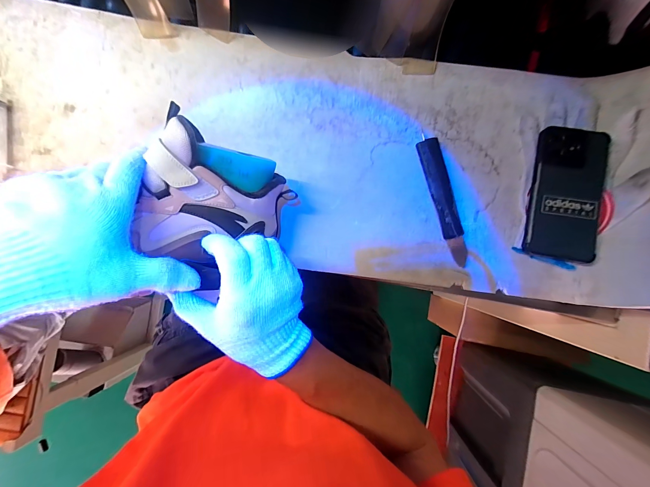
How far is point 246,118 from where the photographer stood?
1.246 ft

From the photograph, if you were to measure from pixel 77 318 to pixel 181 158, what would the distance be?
0.98 m

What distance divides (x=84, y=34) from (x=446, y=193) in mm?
532

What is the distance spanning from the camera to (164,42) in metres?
0.39

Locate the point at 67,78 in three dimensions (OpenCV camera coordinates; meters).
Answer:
(-0.350, -0.225, 0.385)

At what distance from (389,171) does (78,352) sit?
0.99 meters

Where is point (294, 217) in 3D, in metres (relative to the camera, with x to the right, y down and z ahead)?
(-0.041, -0.035, 0.372)

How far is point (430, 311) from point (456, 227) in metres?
0.80

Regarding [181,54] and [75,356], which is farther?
[75,356]

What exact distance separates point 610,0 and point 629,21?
0.04 meters

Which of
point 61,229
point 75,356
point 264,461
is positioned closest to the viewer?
point 61,229

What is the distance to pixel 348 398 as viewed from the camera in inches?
12.91

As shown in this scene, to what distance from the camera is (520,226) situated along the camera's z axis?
36.5cm

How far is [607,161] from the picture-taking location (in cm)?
35.2

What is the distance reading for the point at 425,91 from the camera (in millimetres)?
376

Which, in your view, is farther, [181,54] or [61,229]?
[181,54]

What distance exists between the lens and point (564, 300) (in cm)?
36.4

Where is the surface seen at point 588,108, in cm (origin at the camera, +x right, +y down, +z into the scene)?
(34.0, -17.4, 36.5)

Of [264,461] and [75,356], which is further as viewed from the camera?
[75,356]

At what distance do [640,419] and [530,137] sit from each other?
2.221ft

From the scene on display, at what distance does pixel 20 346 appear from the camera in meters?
0.55

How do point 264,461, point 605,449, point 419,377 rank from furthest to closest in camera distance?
point 419,377
point 605,449
point 264,461

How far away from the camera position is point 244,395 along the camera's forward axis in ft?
1.17
